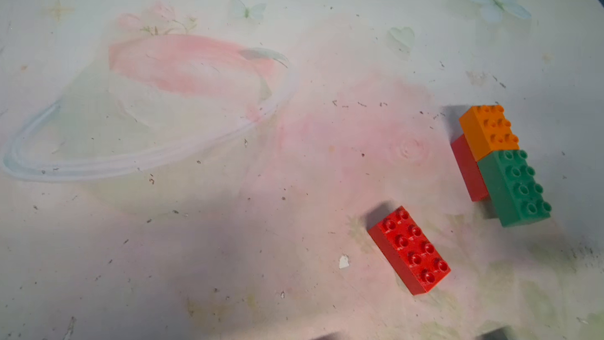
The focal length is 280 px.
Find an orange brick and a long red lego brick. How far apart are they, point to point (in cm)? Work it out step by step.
Orange brick: at (489, 134), depth ≈ 26.0 cm
Long red lego brick: at (414, 258), depth ≈ 22.9 cm
Difference across the image ≈ 13.2 cm
Depth difference = 26.0 - 22.9 = 3.1 cm
Straight-line distance = √(difference across the image² + depth difference²) = √(13.2² + 3.1²) = 13.6 cm
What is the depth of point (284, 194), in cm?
25.0
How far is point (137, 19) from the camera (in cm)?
29.2
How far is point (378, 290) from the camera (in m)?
0.23
